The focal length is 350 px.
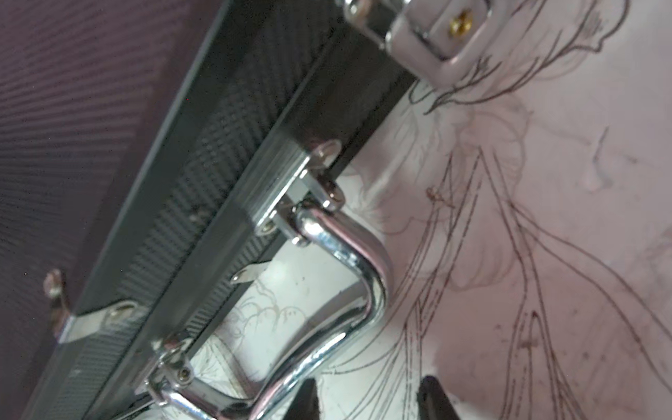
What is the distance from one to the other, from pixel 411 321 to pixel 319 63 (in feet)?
0.242

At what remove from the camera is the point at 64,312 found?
0.092 meters

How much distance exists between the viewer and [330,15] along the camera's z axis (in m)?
0.060

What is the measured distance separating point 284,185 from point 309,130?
0.052 feet

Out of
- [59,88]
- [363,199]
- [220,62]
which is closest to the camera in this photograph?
[220,62]

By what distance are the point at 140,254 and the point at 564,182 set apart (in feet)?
0.330

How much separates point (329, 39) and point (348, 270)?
7.2cm

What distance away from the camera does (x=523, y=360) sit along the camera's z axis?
0.086 meters

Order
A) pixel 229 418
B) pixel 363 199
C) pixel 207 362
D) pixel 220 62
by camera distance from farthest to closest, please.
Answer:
pixel 207 362 → pixel 229 418 → pixel 363 199 → pixel 220 62

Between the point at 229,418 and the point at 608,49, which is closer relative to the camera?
the point at 608,49

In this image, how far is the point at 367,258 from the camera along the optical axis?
0.094 metres

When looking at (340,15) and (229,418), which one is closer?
(340,15)

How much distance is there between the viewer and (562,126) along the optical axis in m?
0.077

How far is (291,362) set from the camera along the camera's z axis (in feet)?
0.404

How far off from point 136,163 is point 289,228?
0.129 ft

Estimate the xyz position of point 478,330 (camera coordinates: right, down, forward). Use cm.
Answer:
(3.9, 3.1, 9.3)

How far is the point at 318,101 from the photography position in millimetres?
77

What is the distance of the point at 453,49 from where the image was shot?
71 mm

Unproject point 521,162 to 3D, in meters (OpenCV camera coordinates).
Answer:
(0.047, -0.011, 0.083)

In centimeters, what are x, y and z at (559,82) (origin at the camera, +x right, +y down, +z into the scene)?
(5.3, -2.8, 7.7)

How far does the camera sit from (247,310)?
149 millimetres

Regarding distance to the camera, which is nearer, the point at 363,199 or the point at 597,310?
the point at 597,310

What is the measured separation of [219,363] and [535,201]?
14.5cm
